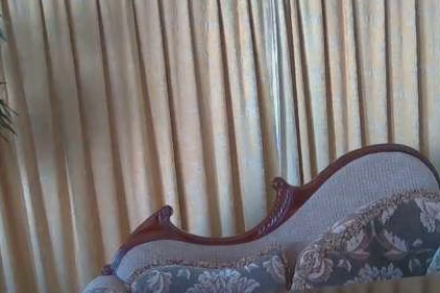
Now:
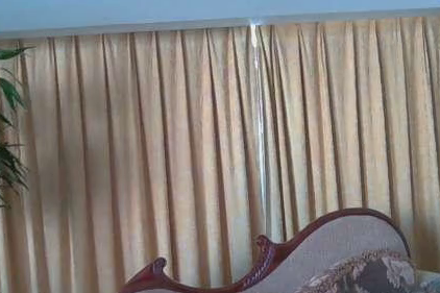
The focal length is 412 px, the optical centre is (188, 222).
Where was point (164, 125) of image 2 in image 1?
[165, 57]
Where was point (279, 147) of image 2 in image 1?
[296, 78]
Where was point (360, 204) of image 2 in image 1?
[385, 140]
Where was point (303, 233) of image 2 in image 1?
[324, 174]
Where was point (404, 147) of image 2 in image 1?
[437, 73]
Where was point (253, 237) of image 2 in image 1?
[268, 180]
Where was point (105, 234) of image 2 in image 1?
[106, 181]
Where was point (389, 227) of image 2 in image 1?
[421, 164]
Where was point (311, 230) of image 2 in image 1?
[332, 171]
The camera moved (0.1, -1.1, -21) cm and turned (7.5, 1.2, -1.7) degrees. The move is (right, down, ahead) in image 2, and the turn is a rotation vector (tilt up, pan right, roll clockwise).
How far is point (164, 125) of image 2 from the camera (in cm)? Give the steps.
Match in image 1: (165, 57)
Lens distortion: small
Without the rotation = (165, 57) rotated by (-7.5, -1.2, 1.7) degrees = (161, 116)
Parallax in y = 116 - 125 = -9 px, too small to triangulate
Estimated depth ~ 273.4 cm
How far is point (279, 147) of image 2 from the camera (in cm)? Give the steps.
Match in image 1: (296, 78)
Lens distortion: small
Without the rotation = (296, 78) rotated by (-7.5, -1.2, 1.7) degrees = (286, 140)
Parallax in x = 286 - 279 = 7 px, too small to triangulate
Estimated depth ~ 277.4 cm
